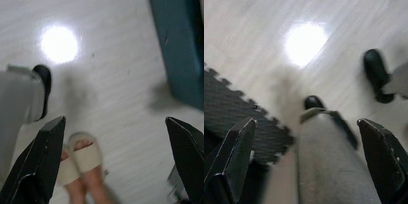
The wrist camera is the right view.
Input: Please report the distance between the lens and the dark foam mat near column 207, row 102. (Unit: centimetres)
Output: 57.5 centimetres.
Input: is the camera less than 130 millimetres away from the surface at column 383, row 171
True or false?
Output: True.
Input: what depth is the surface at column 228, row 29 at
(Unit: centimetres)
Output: 56.8 centimetres.
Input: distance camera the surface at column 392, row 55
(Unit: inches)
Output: 23.1 inches.
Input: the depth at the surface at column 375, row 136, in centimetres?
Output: 9.2 centimetres.
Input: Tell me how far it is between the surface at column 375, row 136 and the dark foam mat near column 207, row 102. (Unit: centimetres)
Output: 61.2 centimetres.
